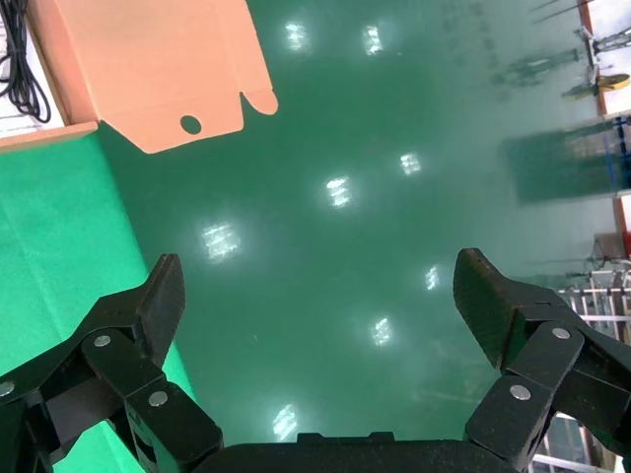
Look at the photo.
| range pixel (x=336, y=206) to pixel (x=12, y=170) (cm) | 48.2 |
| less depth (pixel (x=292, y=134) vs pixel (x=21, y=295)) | pixel (x=21, y=295) |
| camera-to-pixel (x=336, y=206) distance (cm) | 73.8 |
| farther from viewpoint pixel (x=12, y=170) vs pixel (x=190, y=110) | pixel (x=190, y=110) |
